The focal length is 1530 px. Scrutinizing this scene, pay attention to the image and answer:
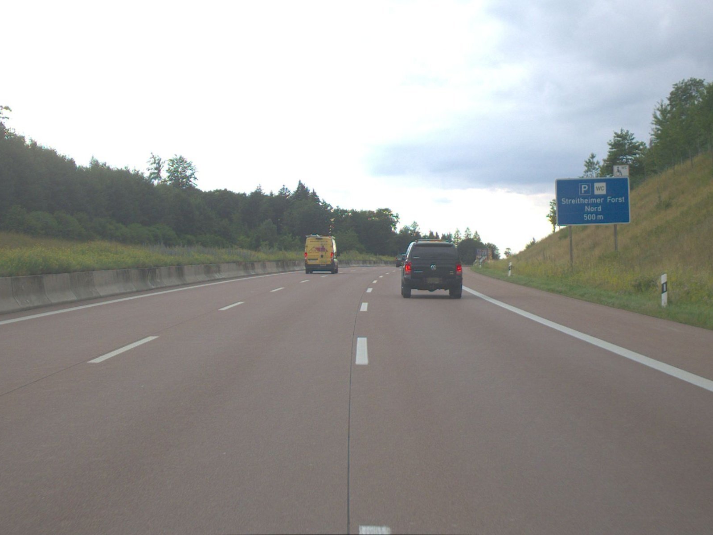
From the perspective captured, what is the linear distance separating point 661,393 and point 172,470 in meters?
7.48

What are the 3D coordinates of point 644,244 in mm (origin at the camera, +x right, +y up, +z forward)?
(14896, 1161, 79145)

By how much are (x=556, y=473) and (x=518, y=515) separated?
1.77 metres

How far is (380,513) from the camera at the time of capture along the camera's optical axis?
342 inches

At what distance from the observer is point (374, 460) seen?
35.7 feet

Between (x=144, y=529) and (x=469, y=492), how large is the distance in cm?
232

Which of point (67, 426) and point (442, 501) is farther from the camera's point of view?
point (67, 426)

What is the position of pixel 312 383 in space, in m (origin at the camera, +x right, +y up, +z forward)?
(-0.49, -1.28, 17.00)

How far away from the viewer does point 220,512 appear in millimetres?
8745

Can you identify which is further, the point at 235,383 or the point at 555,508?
the point at 235,383

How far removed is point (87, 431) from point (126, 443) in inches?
33.6

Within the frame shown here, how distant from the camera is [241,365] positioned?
19.4 metres

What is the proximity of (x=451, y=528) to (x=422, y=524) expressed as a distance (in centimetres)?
19

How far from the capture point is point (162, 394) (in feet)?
51.2

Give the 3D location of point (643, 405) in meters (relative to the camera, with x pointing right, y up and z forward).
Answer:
(2.82, -1.34, 15.05)

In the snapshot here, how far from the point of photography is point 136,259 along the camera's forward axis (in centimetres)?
5306

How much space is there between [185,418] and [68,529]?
541 cm

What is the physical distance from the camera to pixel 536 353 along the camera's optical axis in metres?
22.2

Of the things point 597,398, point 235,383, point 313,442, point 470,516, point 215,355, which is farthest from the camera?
point 215,355

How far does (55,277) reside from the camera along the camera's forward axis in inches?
1549

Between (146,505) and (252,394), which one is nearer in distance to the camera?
(146,505)

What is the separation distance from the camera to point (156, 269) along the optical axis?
185 feet

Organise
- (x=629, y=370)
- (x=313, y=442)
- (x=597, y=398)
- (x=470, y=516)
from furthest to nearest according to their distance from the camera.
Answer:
(x=629, y=370), (x=597, y=398), (x=313, y=442), (x=470, y=516)
